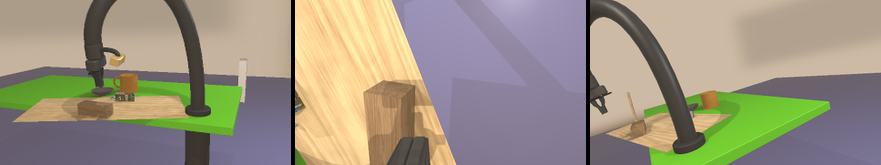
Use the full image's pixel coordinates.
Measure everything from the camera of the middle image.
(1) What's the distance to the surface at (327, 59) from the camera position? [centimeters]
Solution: 26.4 cm.
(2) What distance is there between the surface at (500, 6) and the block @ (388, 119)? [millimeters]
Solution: 822 mm.
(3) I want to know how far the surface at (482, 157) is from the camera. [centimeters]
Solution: 118.8 cm.
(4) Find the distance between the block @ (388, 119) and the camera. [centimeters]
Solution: 22.1 cm.
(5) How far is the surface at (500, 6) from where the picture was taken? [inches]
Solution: 31.8 in.
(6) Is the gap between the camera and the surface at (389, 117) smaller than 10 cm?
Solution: Nope.
